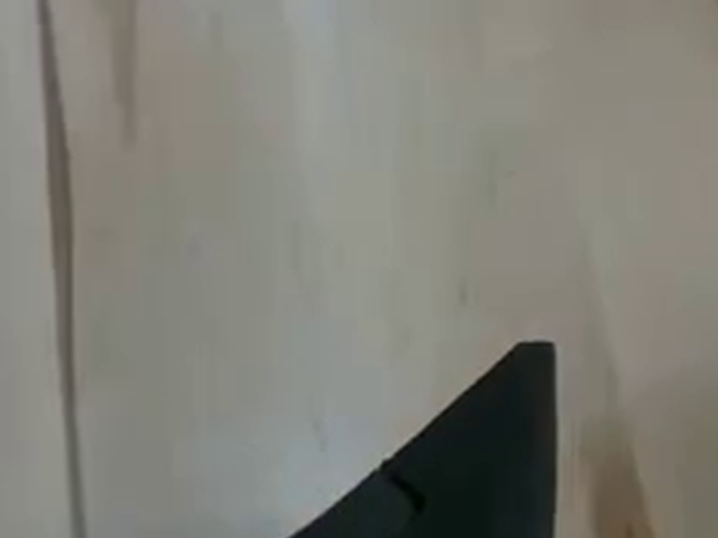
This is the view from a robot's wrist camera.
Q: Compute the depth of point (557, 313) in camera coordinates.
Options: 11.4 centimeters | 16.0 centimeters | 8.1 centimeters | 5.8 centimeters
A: 16.0 centimeters
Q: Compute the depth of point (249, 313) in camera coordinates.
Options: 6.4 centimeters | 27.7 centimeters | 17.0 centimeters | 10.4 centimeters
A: 17.0 centimeters
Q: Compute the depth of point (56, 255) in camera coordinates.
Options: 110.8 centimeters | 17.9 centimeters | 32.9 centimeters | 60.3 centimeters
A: 17.9 centimeters
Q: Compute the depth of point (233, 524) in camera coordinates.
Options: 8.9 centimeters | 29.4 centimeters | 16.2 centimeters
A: 16.2 centimeters
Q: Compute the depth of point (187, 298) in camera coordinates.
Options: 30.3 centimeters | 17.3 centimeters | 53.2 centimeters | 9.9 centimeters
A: 17.3 centimeters
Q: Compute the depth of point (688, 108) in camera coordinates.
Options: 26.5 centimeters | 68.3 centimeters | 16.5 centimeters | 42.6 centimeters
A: 16.5 centimeters
